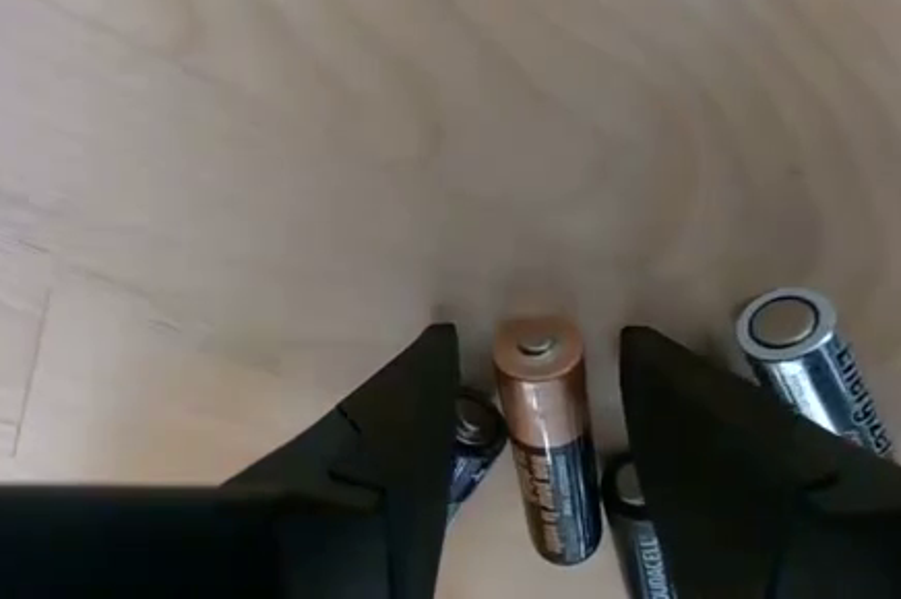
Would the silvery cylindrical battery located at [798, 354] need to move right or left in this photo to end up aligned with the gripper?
left
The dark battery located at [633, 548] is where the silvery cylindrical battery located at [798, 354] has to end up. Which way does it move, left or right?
left
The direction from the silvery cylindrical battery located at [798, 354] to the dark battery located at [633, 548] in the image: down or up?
down
